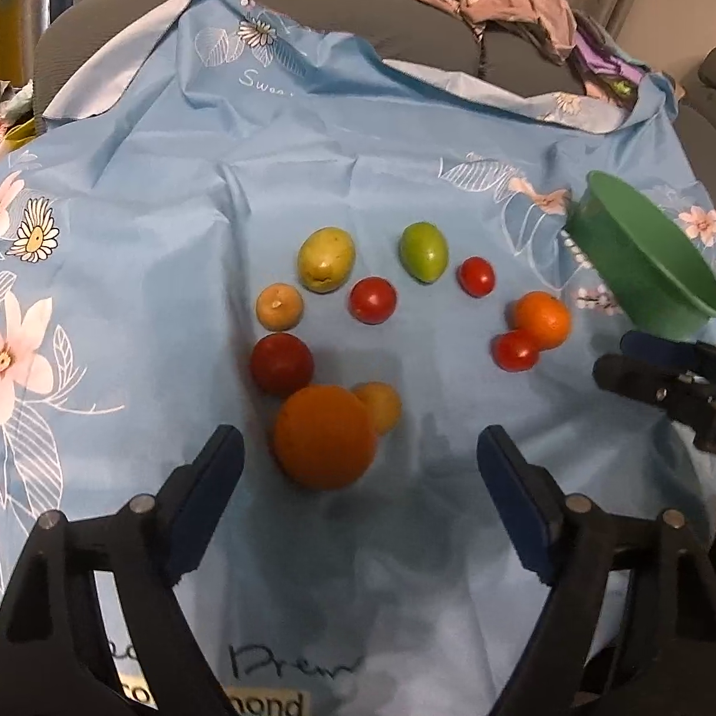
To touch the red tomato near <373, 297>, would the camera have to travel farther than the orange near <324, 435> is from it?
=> yes
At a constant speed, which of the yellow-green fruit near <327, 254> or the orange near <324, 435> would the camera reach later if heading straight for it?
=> the yellow-green fruit
